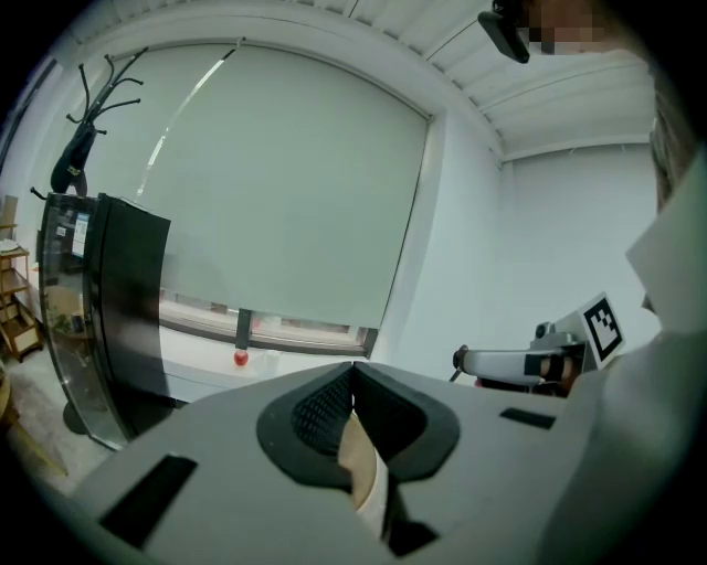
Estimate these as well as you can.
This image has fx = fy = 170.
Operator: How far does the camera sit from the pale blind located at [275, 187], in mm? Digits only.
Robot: 795
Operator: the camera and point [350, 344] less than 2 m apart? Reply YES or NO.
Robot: YES
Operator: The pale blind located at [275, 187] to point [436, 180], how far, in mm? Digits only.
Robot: 1046
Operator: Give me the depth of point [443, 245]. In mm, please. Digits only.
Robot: 1044
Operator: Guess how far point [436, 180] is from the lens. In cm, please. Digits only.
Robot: 99.1
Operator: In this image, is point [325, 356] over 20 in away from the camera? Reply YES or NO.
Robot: YES
